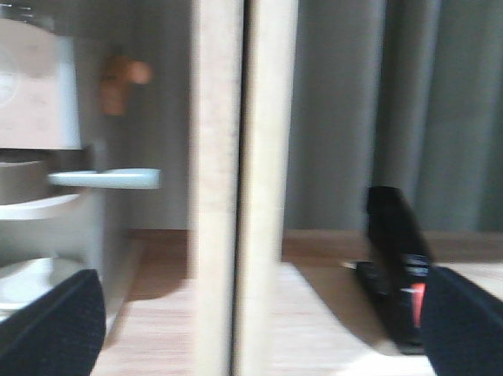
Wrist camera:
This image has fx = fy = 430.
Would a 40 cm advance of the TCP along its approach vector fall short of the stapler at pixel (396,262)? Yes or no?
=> no
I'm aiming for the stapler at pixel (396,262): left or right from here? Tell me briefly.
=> Right, as far as I can tell.
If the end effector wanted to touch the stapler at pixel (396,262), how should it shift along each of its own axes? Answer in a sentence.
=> It's 10.4 cm to the right, 10.1 cm down and 18.4 cm forward.
